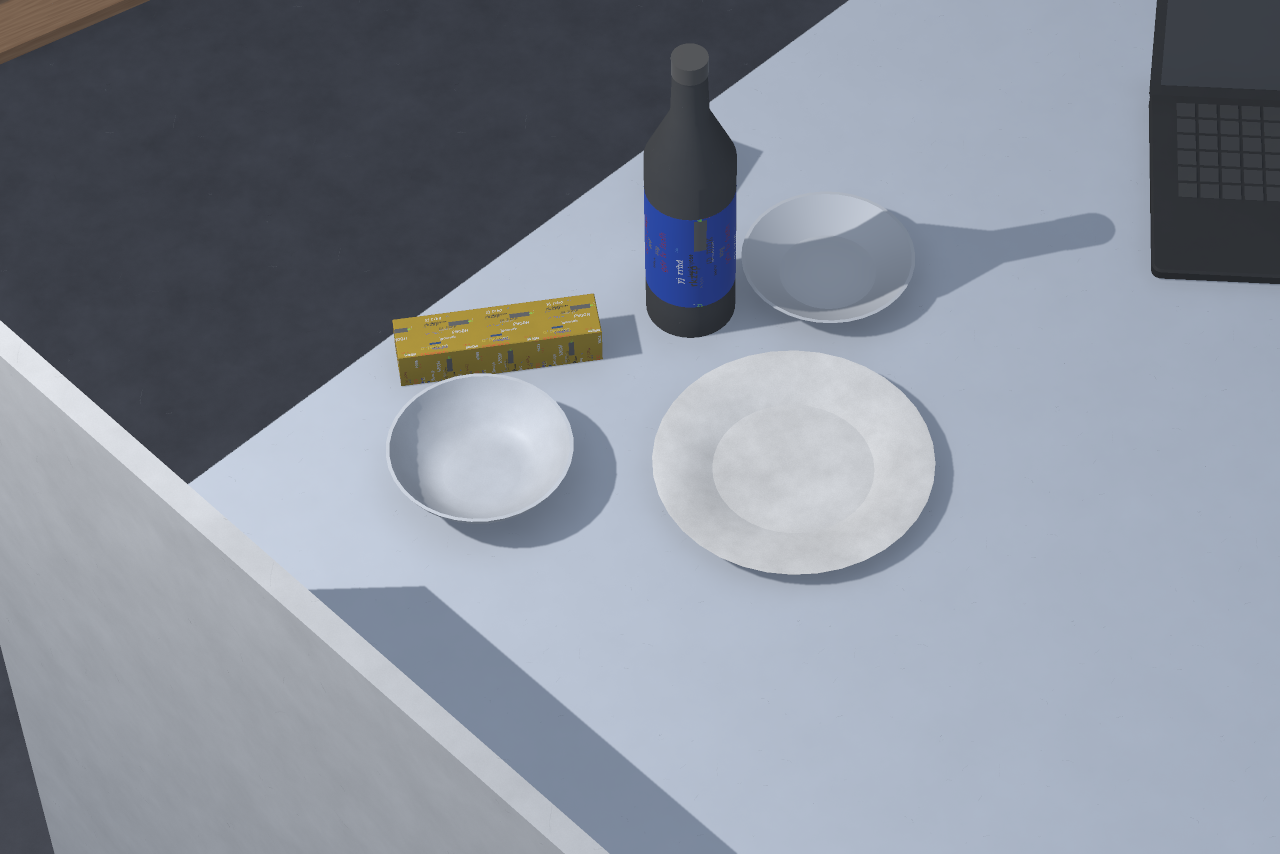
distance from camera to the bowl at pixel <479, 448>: 305 centimeters
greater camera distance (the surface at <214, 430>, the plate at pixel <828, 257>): The surface at <214, 430>
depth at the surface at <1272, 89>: 327 centimeters
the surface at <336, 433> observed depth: 307 centimeters
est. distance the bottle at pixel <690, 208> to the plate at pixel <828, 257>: 22 centimeters
